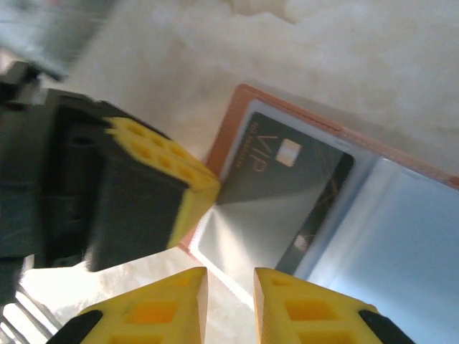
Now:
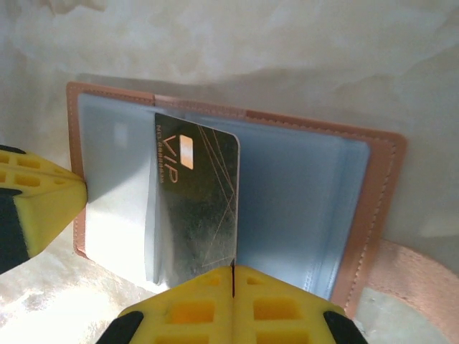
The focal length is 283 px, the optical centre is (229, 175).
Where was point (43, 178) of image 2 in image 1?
[193, 171]
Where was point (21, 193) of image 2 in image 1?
[189, 186]
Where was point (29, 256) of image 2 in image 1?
[166, 249]
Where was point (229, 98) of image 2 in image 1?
[416, 146]
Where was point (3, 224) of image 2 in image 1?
[167, 215]
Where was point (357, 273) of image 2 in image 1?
out of view
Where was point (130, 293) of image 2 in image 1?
[226, 302]
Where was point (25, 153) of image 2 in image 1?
[170, 140]
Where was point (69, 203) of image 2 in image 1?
[207, 203]
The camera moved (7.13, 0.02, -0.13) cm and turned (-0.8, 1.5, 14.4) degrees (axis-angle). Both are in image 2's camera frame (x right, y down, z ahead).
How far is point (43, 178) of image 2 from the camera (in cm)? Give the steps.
In image 1: (193, 171)
Lens distortion: small
Without the rotation = (193, 171) rotated by (0.8, -1.5, -14.4) degrees = (185, 177)
Parallax in x = 185 - 43 = 142 px
Pixels from centre = 185 - 229 = -44 px
Depth = (focal length * move right - pixels from centre * move ahead) / parallax = (283 * 7.13 - (-44) * (-0.13)) / 142 = (2017.79 - 5.72) / 142 = 2012.07 / 142 = 14.2 cm
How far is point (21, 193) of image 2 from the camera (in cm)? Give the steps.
In image 1: (189, 186)
Lens distortion: small
Without the rotation = (189, 186) rotated by (0.8, -1.5, -14.4) degrees = (185, 193)
Parallax in x = 185 - 21 = 164 px
Pixels from centre = 185 - 229 = -44 px
Depth = (focal length * move right - pixels from centre * move ahead) / parallax = (283 * 7.13 - (-44) * (-0.13)) / 164 = (2017.79 - 5.72) / 164 = 2012.07 / 164 = 12.3 cm
